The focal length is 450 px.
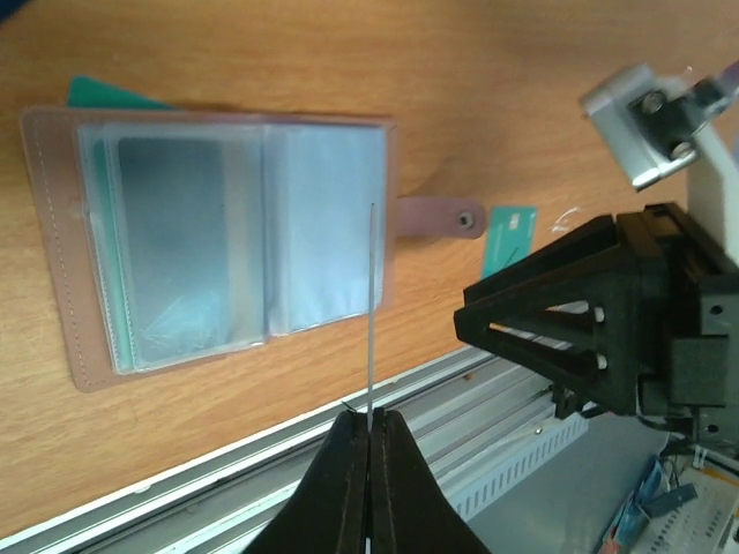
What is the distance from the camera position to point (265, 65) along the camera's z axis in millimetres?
187

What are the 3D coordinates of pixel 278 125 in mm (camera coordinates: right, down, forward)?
(-37, -64, 194)

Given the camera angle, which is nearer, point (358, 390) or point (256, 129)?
point (256, 129)

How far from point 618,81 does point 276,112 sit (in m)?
0.133

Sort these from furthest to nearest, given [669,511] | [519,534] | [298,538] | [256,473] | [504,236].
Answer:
[669,511] → [519,534] → [504,236] → [256,473] → [298,538]

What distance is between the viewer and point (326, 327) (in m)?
0.243

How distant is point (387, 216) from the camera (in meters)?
0.248

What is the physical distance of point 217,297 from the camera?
188 millimetres

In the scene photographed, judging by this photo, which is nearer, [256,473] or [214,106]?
[214,106]

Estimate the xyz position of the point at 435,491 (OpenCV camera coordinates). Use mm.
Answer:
(10, 30, 62)

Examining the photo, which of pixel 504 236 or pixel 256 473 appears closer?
pixel 256 473

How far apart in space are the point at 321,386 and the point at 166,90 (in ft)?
0.537

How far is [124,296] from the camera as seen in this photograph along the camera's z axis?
6.63 inches

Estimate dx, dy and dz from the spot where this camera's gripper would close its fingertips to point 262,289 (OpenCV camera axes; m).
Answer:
(-0.046, -0.027, 0.105)

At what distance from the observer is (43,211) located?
0.507ft

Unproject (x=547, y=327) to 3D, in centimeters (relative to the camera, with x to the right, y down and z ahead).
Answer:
(8.8, 2.6, 21.8)

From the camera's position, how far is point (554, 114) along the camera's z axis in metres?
0.317

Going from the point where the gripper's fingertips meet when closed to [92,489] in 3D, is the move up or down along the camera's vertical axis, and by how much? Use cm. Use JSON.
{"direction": "down", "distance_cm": 5.8}

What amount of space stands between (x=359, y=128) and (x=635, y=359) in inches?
6.04

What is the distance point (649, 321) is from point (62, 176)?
213 mm

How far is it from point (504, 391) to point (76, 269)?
12.48 inches

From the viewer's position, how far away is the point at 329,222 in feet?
0.702

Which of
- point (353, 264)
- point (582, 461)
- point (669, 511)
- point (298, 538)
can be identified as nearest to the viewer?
point (298, 538)

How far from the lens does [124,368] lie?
0.179 metres

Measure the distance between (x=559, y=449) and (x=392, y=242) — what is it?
334 millimetres

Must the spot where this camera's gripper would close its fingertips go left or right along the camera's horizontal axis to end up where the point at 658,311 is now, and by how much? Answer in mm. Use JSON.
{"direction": "right", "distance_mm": 104}

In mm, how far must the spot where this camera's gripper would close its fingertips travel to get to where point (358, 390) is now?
179
